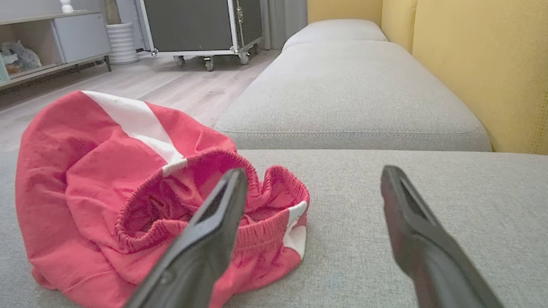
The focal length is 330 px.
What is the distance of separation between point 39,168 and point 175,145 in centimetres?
9.9

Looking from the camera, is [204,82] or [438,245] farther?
[204,82]

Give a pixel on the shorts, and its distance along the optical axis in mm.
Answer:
(101, 198), 263 mm

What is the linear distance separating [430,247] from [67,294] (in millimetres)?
240

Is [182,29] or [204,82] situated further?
[182,29]

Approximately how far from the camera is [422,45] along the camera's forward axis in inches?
49.82

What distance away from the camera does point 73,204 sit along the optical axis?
10.00 inches

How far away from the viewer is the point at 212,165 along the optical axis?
264 millimetres

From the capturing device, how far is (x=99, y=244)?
0.241 m

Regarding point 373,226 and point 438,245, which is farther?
point 373,226

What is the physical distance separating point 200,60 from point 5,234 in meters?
2.925

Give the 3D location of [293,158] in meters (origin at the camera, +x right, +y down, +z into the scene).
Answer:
(0.026, 0.005, 0.426)

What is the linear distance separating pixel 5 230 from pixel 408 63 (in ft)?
3.255

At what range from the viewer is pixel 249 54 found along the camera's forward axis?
3122mm

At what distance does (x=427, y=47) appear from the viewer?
46.09 inches

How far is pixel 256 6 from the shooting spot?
310.1 cm

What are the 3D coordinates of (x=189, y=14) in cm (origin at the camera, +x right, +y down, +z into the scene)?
(-63.6, -105.5, 255.6)

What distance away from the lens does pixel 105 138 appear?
300 millimetres
